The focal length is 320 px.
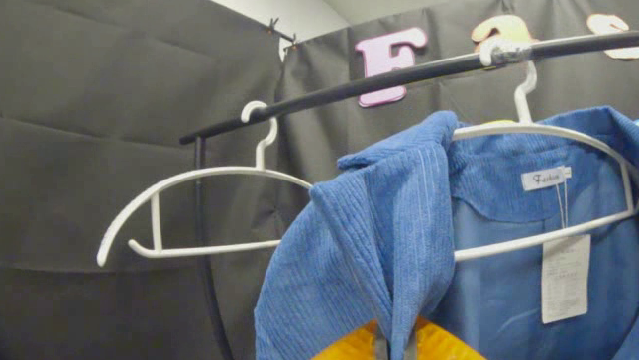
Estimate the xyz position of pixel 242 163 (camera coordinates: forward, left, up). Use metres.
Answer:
(1.077, 0.270, 0.062)

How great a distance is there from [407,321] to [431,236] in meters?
0.048

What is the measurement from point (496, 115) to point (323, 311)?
853mm

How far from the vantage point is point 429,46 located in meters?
0.957

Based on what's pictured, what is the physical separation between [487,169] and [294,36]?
1363mm

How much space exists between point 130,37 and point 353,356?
1119 millimetres

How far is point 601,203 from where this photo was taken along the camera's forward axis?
0.193 m

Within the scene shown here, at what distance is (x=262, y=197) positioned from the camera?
107.5cm

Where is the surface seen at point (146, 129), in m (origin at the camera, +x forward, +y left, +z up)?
(0.842, 0.529, 0.154)

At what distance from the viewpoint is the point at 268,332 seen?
0.159 metres

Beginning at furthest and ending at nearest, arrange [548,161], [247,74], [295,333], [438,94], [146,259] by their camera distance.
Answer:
[247,74], [438,94], [146,259], [548,161], [295,333]

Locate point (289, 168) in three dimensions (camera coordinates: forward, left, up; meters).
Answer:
(1.110, 0.106, 0.046)

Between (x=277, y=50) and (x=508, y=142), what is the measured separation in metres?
1.308

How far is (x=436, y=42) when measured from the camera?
94.8 centimetres

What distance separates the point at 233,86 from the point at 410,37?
685mm

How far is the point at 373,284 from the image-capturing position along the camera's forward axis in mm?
132

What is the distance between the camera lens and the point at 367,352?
0.106 m

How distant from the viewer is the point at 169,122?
90.6cm

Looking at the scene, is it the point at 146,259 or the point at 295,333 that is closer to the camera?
the point at 295,333

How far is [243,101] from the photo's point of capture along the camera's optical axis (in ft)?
3.712

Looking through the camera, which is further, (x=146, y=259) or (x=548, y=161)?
(x=146, y=259)

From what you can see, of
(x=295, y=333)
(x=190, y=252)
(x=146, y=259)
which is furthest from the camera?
(x=146, y=259)

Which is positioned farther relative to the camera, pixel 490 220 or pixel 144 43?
pixel 144 43
